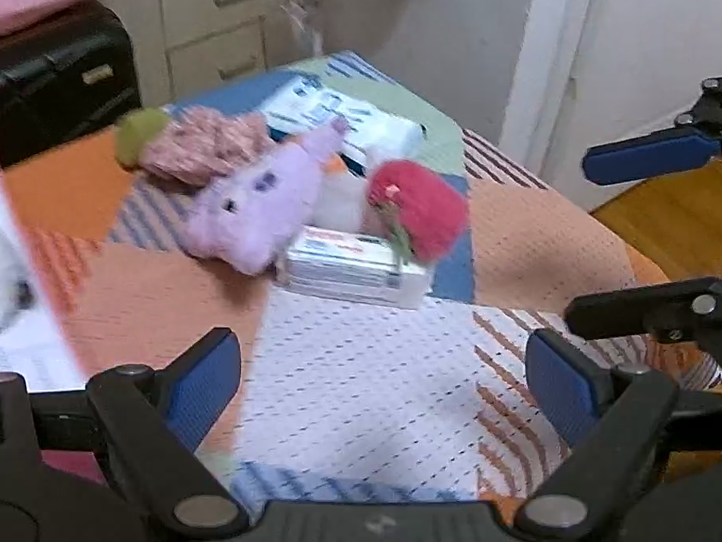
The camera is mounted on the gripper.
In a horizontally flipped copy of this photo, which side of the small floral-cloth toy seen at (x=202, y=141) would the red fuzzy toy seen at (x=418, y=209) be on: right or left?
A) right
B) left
B
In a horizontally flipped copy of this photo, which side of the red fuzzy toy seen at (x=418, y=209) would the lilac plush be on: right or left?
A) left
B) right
B
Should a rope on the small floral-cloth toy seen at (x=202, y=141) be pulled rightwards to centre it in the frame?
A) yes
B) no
A
